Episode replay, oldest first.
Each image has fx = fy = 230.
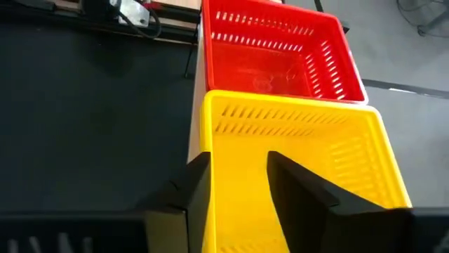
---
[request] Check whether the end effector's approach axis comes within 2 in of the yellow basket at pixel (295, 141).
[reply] Nope
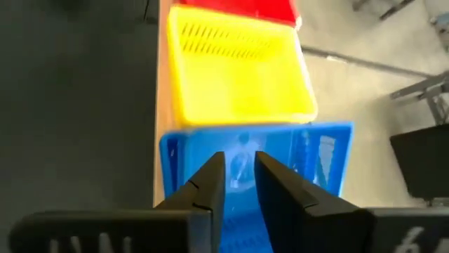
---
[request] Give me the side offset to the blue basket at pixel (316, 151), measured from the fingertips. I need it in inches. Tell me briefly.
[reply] Just about 3 in to the right.
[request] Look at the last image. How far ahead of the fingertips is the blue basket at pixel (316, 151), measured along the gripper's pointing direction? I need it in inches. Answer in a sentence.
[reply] It's 5 in.
